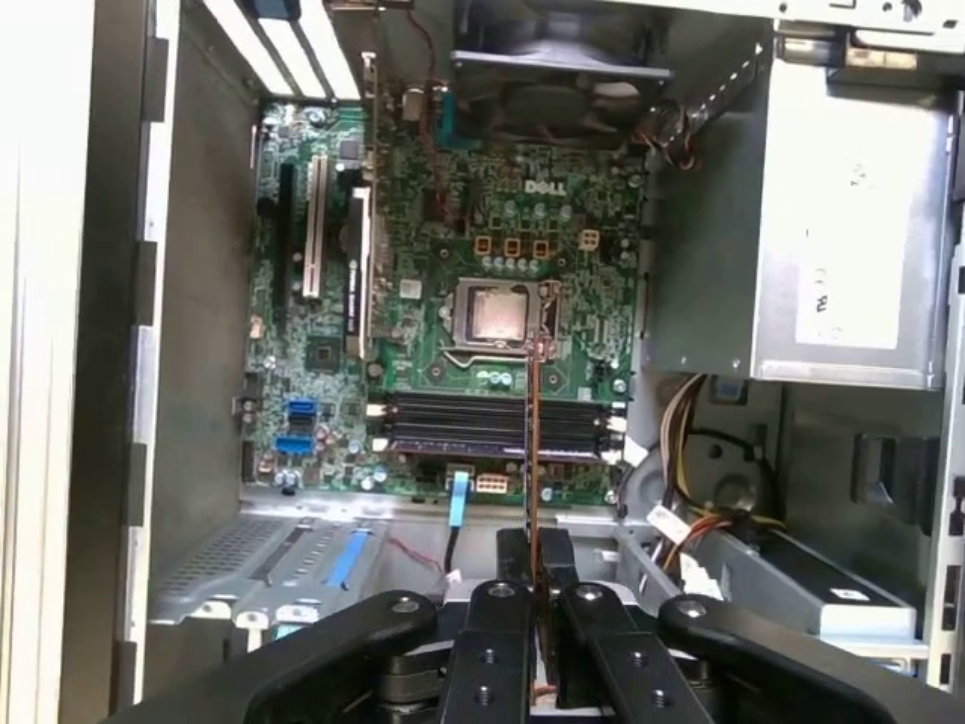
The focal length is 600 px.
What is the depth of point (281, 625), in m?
0.239
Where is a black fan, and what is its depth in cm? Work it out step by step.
Pixel: (551, 71)
Endpoints: (456, 73), (668, 73)
Size in pixels = 668 - 456 = 212 px
Physical size ≈ 8.6 cm
Distance from the camera = focal length · physical size / size in pixels = 600 · 8.6 / 212 = 24.3 cm
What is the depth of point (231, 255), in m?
0.346
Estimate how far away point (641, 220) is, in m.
0.385
